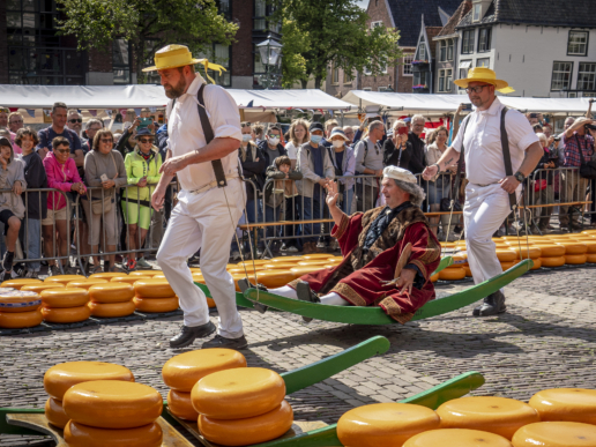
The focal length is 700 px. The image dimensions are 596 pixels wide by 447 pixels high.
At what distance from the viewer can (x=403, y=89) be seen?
70.5 metres

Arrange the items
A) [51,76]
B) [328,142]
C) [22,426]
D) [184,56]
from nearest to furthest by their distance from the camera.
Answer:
1. [22,426]
2. [184,56]
3. [328,142]
4. [51,76]

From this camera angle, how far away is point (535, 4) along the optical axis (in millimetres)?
53943

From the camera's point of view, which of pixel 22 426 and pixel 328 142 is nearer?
pixel 22 426

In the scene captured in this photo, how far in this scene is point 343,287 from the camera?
6.24m

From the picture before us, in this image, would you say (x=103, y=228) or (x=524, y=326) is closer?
(x=524, y=326)

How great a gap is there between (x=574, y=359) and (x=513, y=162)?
7.36 feet

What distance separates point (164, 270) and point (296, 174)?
18.0ft

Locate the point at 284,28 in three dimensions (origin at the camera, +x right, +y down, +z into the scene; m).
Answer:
(-0.85, -12.76, 45.68)

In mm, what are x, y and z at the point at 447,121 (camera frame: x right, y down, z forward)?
(6484, -4405, 29871)

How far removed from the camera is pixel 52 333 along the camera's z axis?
662cm

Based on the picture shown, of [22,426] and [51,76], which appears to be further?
[51,76]

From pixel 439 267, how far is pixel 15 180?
5.52m

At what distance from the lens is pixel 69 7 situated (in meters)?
30.2

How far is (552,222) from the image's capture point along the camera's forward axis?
15.2 metres

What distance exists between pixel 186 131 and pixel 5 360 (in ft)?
7.65

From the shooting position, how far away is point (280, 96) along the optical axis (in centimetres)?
2481

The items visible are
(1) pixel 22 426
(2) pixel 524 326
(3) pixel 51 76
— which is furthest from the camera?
(3) pixel 51 76

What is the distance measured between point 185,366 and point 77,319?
129 inches

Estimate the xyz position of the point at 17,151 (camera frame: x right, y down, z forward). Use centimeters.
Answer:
(-422, -108, 1077)

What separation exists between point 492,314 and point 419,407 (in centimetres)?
403

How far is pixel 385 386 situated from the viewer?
498 cm

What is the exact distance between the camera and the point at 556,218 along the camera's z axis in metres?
15.8
